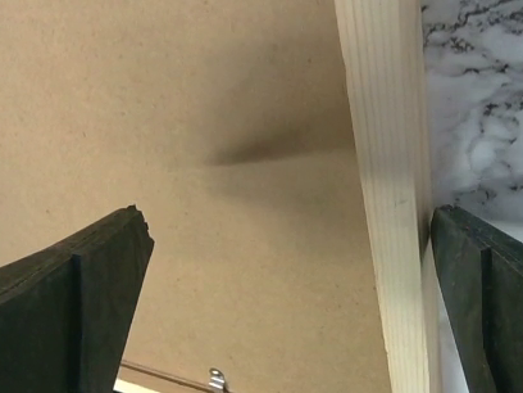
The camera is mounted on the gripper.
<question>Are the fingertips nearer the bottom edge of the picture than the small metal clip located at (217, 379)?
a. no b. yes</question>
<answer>a. no</answer>
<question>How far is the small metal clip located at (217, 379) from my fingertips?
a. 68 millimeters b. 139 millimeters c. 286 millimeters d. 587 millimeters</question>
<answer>b. 139 millimeters</answer>
